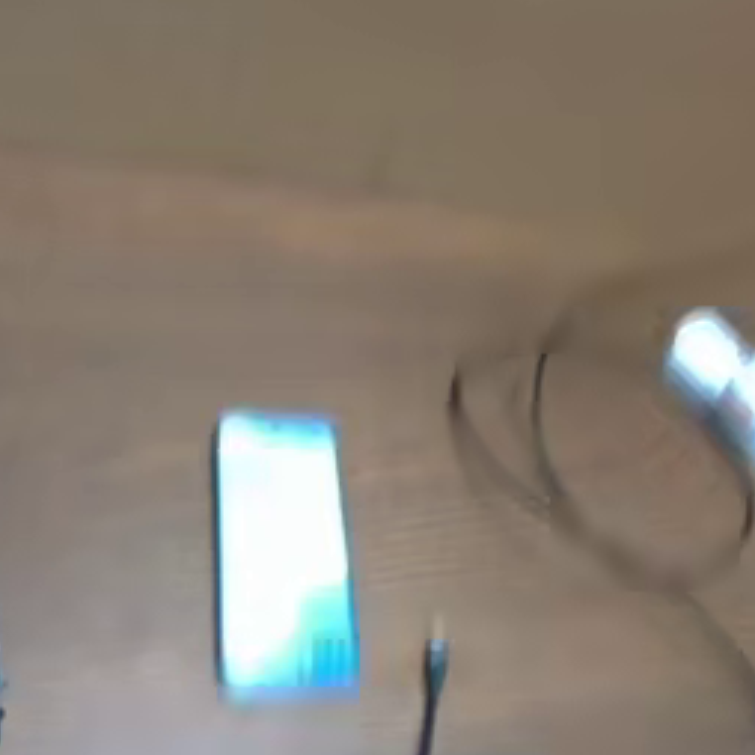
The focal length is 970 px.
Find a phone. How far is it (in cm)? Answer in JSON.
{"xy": [286, 595], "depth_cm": 52.8}
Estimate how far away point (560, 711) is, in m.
0.552
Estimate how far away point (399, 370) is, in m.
0.679
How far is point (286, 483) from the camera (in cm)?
57.5
